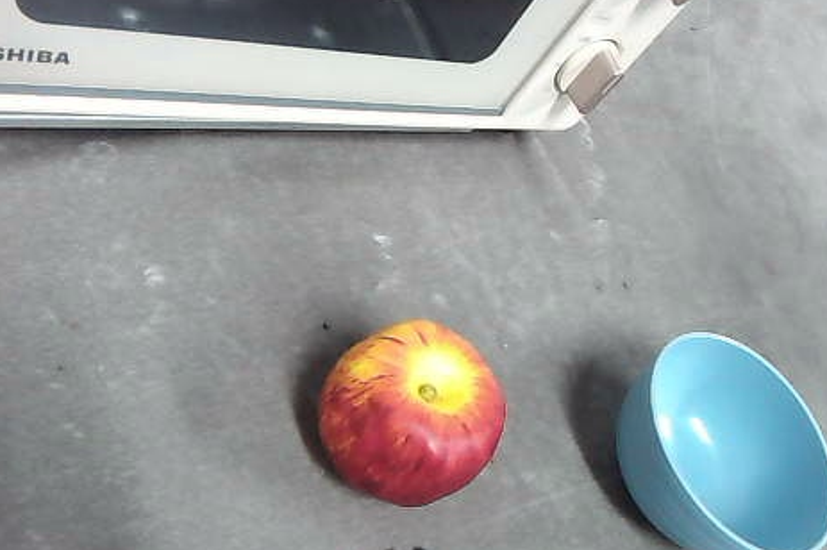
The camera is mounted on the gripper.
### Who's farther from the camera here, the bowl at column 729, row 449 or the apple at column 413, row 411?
The bowl.

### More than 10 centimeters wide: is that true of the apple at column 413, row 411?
Nope.

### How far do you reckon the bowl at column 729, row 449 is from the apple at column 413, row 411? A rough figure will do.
About 24 centimeters.

